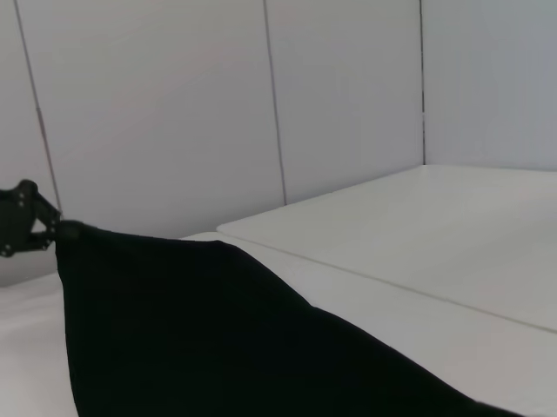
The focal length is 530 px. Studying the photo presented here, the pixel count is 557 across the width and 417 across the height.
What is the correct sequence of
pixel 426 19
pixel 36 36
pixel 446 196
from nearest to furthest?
pixel 36 36 < pixel 446 196 < pixel 426 19

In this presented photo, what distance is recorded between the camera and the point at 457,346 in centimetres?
43.4

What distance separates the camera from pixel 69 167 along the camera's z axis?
2.590 ft

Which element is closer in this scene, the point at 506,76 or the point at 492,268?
the point at 492,268

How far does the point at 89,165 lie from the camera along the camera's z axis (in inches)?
31.68

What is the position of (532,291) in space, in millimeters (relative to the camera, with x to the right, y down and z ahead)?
(242, 80, 519)

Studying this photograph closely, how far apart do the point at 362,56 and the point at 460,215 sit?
41.4cm

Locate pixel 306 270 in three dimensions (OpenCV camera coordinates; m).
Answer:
(0.028, 0.074, 0.644)

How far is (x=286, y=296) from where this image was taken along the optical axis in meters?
0.533

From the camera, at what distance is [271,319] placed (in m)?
0.484

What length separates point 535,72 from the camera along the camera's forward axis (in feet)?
3.238

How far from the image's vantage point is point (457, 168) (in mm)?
1156

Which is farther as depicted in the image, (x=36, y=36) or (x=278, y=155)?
(x=278, y=155)

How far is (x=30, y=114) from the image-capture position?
2.464ft

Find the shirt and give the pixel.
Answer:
[218, 340]

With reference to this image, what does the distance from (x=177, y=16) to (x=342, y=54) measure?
33.8 cm

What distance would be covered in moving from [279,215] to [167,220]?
0.639 feet

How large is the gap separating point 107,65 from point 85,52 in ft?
0.112
